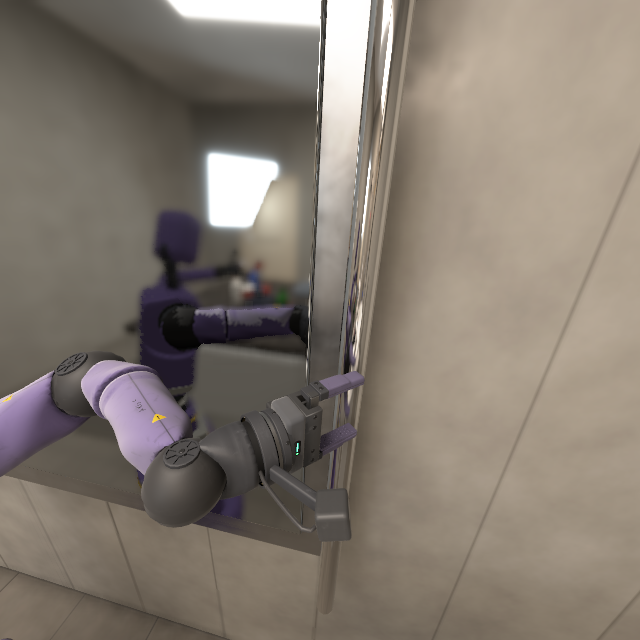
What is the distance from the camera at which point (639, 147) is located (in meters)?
0.291

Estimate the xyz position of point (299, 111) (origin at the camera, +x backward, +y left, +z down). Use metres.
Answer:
(-0.282, 0.021, -0.217)

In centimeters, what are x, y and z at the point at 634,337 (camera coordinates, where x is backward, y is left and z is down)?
(-35.7, -41.5, 2.3)

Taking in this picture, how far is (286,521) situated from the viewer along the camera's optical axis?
0.526 metres

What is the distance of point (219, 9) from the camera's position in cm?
26.4

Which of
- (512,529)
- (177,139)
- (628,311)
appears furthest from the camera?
(512,529)

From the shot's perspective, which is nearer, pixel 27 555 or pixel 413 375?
pixel 413 375

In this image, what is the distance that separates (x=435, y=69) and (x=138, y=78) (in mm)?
328

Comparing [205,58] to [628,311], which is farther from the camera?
[628,311]

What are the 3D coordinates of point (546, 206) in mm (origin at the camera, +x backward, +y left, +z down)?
(-325, -271, -136)

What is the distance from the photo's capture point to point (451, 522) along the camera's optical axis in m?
0.534

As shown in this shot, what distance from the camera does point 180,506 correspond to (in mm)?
199

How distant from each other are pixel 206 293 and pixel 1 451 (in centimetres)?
26.8

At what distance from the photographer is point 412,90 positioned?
309 mm

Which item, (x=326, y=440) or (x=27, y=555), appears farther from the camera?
(x=27, y=555)

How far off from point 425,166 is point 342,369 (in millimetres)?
270

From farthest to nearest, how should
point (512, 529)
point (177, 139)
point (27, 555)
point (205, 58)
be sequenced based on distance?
1. point (27, 555)
2. point (512, 529)
3. point (177, 139)
4. point (205, 58)

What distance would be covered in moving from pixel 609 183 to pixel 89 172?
0.626m

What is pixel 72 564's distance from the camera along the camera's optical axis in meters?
0.929

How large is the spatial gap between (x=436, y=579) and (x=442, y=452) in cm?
36.8

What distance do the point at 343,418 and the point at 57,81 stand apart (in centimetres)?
53.1

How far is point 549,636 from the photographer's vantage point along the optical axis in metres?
0.601

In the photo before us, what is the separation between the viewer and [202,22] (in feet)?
0.887
